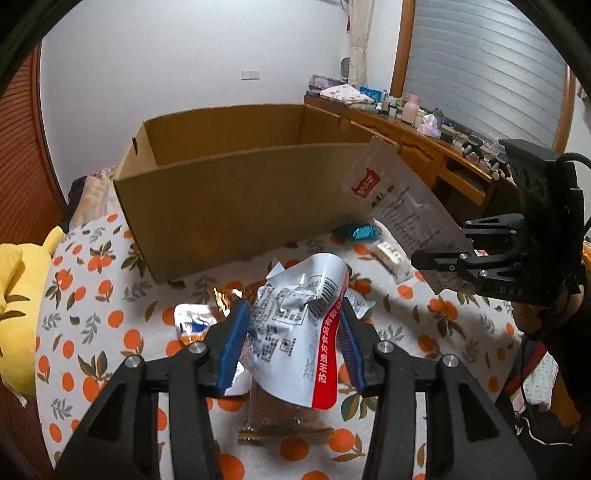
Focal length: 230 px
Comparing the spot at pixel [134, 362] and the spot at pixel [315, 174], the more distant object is the spot at pixel [315, 174].
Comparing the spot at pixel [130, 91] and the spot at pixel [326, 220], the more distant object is the spot at pixel [130, 91].
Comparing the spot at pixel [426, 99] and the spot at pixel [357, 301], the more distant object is the spot at pixel [426, 99].
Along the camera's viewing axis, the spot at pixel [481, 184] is 38in out.
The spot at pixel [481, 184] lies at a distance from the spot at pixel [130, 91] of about 101in.
